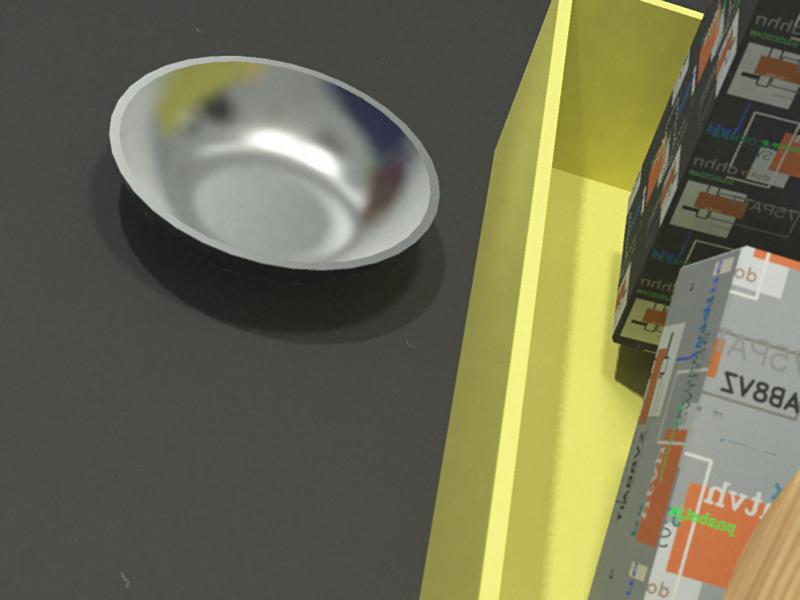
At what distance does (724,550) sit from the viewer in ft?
1.355

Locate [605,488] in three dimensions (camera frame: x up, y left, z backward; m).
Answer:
(-0.054, -0.059, -0.514)

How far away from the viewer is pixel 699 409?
41.5 centimetres

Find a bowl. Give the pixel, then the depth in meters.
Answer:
(272,168), 0.581 meters

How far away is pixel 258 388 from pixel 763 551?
6.93 inches

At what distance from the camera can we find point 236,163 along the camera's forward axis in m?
0.578

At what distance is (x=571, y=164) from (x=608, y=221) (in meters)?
0.027

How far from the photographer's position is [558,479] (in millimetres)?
511

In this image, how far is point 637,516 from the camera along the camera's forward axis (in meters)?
0.442

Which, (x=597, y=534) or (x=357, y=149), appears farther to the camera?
(x=357, y=149)

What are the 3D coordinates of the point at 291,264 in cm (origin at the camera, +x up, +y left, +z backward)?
(1.0, 3.1, -51.4)

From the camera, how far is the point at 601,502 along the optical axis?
509 millimetres

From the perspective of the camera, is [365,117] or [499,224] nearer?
[499,224]

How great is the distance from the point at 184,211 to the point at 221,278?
2.7 cm

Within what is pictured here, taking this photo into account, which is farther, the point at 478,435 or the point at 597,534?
the point at 597,534

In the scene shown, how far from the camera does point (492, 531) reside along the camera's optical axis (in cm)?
38.8

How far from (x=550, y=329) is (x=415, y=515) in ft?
0.313

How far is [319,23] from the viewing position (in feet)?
2.165
